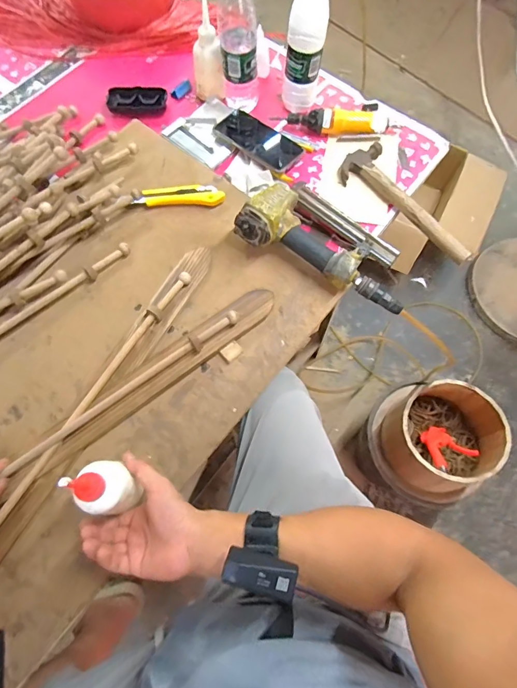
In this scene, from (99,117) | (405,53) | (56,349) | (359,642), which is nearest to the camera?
(359,642)

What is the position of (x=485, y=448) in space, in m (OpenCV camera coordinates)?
(0.475, 0.219, 0.830)

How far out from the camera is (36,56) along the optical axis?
775 mm

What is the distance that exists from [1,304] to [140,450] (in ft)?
0.981

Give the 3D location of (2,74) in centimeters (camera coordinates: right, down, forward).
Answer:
(-49.7, -52.3, 76.9)

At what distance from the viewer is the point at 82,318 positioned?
1.943 feet

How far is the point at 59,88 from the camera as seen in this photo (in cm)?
76.7

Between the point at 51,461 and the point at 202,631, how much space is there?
0.894ft

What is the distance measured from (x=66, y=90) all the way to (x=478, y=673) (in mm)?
1002

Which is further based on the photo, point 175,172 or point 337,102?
point 337,102

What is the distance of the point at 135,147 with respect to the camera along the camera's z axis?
2.167 ft

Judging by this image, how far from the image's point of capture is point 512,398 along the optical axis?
1176 millimetres

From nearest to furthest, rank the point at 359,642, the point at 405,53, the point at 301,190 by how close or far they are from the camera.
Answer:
the point at 359,642 < the point at 301,190 < the point at 405,53

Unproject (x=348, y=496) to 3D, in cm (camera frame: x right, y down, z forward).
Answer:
(12.2, 20.5, 53.4)

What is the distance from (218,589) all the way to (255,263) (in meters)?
0.473

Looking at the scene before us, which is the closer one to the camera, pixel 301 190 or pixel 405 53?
pixel 301 190

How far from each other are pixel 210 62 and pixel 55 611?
844 mm

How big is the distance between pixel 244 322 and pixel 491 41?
1.549m

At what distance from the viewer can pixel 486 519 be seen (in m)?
1.068

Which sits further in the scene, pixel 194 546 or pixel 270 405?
pixel 270 405

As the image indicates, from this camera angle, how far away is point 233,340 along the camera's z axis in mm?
580

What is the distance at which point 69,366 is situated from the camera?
1.871ft

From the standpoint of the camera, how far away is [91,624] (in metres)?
0.778
